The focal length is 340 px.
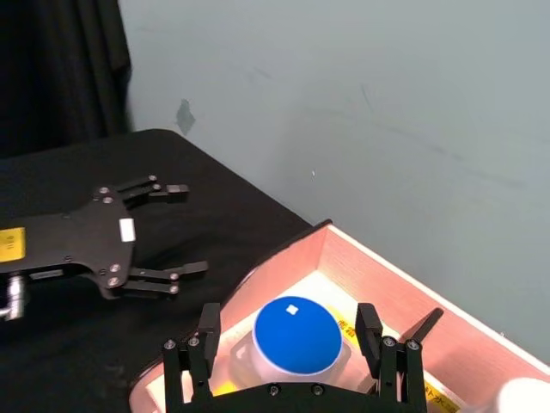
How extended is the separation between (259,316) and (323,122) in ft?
1.021

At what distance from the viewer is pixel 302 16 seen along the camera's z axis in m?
0.414

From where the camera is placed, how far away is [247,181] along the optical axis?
1.985 feet

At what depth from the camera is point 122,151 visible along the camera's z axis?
639 millimetres

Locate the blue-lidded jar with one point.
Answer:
(292, 338)

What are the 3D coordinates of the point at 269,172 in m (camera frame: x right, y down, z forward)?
(-0.005, -0.058, 0.568)

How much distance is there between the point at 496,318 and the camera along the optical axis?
373 millimetres

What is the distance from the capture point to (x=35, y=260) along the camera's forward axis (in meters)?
0.230

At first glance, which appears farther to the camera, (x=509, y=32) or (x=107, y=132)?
(x=107, y=132)

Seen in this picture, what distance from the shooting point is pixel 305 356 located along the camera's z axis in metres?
0.186

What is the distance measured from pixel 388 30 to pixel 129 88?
69.7 cm

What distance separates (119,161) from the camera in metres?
0.611

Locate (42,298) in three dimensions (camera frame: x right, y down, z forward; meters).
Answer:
(-0.247, 0.098, 0.360)

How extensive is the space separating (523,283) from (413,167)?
0.525 feet

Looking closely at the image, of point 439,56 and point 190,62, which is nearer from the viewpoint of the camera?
point 439,56

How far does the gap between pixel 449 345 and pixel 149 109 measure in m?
0.774

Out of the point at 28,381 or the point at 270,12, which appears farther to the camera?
the point at 270,12

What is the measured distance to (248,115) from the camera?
0.554 metres
